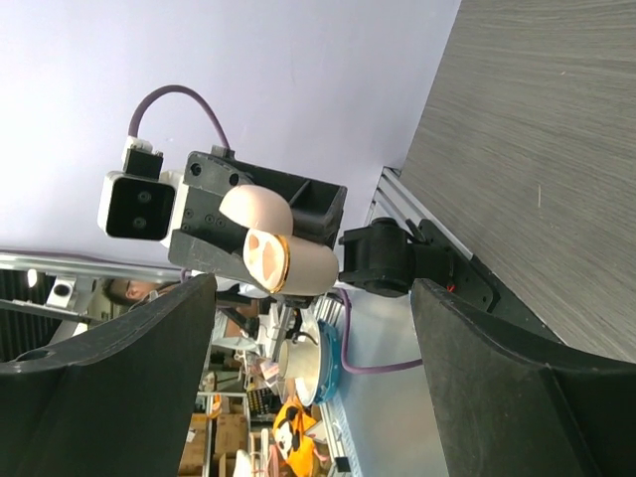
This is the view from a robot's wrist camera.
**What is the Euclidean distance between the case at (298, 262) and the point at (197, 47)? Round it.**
About 58 cm

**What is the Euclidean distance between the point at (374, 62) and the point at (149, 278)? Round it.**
About 58 cm

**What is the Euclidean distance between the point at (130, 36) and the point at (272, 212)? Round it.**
About 58 cm

